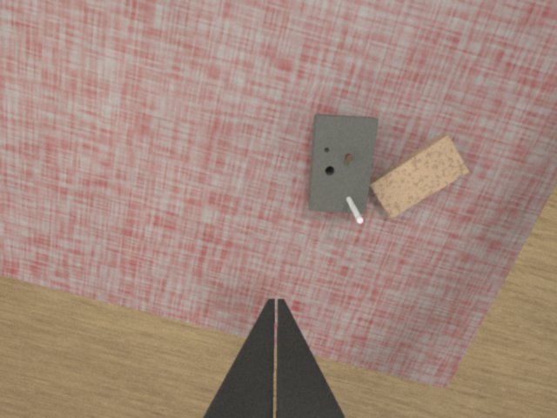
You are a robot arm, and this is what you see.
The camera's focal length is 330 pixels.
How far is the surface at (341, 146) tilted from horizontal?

0 degrees

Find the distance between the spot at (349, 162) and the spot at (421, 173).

71 millimetres

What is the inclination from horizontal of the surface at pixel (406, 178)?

0 degrees

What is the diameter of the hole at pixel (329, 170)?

8 millimetres

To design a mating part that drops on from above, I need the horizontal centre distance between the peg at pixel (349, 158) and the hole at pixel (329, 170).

18 millimetres

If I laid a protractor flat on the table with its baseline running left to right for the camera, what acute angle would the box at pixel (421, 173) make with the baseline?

36 degrees

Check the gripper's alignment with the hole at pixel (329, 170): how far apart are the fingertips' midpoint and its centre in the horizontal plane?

37 millimetres

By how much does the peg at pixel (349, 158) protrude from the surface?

8 millimetres

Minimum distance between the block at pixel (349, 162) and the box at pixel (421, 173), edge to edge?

4 millimetres

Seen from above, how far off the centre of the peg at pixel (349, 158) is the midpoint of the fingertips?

55 millimetres

